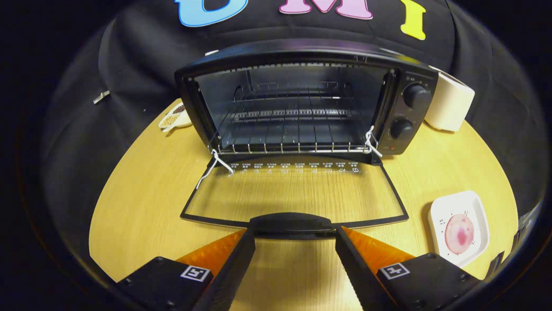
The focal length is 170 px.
- Report the depth value at the small dish at (175, 117). Tell me briefly.
- Looks like 46.6 centimeters.
- Is the spot at (200, 123) nearer than 10 centimeters to the camera or not?
- No
- The spot at (193, 146) — depth? Tell me briefly.
- I'd say 35.9 centimeters.
- Determine whether the spot at (151, 158) is positioned farther from the camera than the spot at (321, 208).
- Yes
- How far back from the lens is the spot at (425, 97)? Tell me briefly.
- Roughly 14.6 centimeters from the viewpoint.
- Work out how far the spot at (286, 249) is from the camera's viewpoint. Tell me briefly.
- I'd say 19.1 centimeters.
- is the spot at (264, 241) closer than 10 centimeters to the camera
- No
- So how far is the spot at (264, 241) from the small dish at (175, 117)? Tell me briefly.
- About 47.8 centimeters.
